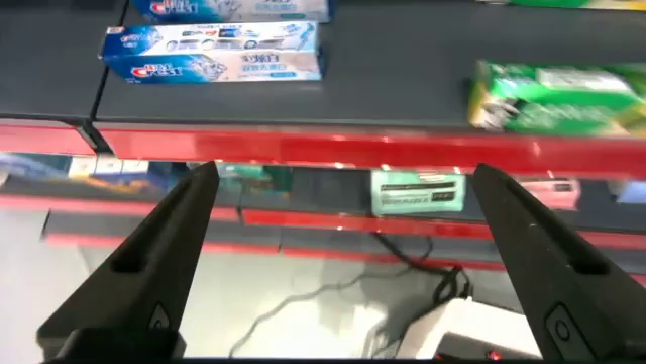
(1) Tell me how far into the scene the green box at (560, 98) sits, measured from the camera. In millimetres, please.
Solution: 235
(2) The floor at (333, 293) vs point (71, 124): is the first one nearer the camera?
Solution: no
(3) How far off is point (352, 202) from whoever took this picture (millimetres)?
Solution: 670
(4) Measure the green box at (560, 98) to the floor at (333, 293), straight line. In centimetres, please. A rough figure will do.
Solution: 102
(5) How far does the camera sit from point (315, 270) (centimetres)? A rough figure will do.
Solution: 117
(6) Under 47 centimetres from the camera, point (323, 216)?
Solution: no
